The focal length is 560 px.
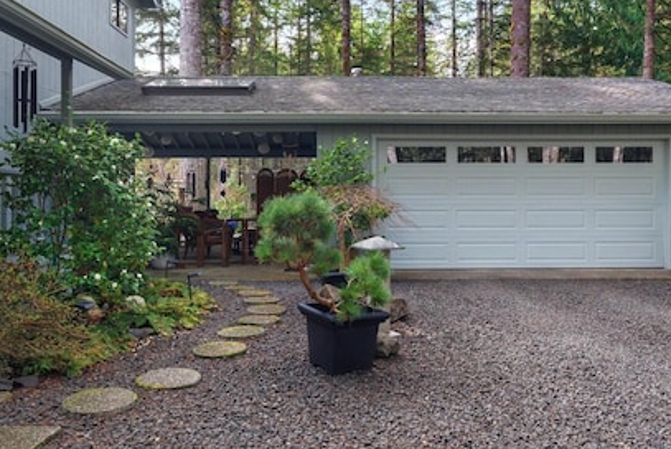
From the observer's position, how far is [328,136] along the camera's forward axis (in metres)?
7.76

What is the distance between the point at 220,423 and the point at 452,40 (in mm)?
19474

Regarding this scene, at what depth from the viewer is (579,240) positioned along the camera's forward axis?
312 inches

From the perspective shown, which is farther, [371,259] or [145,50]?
[145,50]

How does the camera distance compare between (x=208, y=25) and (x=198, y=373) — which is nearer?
(x=198, y=373)

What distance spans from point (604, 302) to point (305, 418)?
13.7ft

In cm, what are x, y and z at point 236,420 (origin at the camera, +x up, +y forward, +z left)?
(-99, 292, 50)

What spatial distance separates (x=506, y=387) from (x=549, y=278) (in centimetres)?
439

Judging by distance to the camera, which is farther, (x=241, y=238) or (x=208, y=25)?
(x=208, y=25)

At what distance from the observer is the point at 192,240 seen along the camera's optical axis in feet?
31.6

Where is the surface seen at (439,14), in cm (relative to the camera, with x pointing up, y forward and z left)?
(737, 1924, -364)

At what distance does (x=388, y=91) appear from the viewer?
889cm

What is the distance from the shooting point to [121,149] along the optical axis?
4.87m

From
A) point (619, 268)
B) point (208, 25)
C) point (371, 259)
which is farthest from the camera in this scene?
point (208, 25)

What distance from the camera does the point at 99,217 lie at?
15.4ft

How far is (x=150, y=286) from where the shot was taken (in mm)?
5374

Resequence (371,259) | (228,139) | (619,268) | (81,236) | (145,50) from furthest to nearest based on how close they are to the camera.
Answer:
(145,50) > (228,139) > (619,268) > (81,236) > (371,259)

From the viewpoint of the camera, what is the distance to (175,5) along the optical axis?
18.0 metres

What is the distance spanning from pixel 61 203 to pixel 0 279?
1083 millimetres

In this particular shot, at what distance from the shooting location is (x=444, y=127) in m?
7.72

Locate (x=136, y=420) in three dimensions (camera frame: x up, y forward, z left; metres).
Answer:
(-0.98, 2.93, 1.00)

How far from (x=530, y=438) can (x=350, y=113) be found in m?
5.41

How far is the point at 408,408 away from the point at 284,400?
0.69 meters
